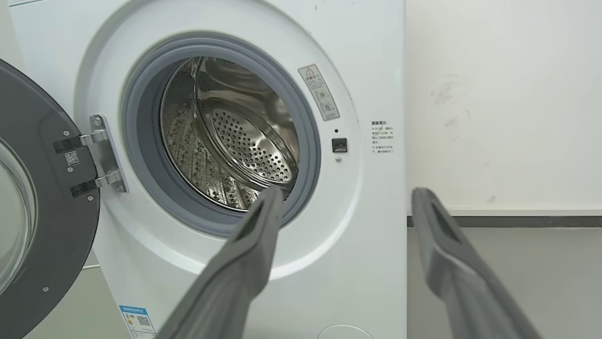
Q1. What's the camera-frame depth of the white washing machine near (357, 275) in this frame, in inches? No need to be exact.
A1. about 21 in

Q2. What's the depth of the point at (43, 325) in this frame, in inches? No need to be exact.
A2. about 37 in

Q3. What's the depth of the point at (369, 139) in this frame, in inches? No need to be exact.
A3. about 18 in

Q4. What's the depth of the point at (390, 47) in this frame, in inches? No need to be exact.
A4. about 16 in

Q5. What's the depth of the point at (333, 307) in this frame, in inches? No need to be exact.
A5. about 23 in

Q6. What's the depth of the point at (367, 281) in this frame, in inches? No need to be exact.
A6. about 21 in

